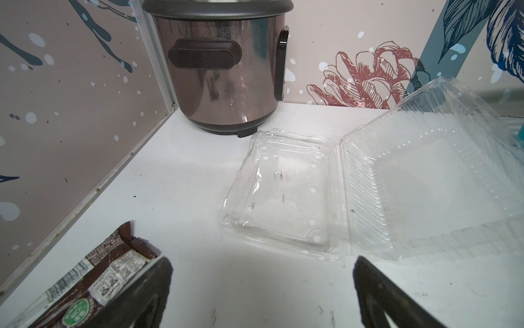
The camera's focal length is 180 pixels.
With the gripper at the image centre, which of its sides is less likely to bump the container located at (415, 187), left or right? Left
Which way should the container located at (415, 187) slide to get farther from the centre of the photo, left or right? Right
